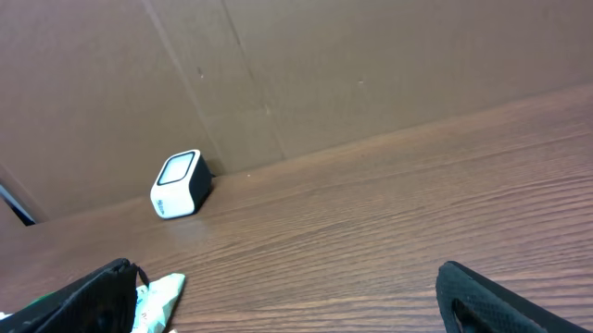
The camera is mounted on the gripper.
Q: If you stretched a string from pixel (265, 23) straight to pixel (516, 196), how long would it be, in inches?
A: 18.5 inches.
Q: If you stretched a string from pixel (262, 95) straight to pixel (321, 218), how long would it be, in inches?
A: 11.7 inches.
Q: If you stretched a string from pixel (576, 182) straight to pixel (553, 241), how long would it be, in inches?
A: 4.1 inches.
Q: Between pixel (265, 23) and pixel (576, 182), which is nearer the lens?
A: Pixel (576, 182).
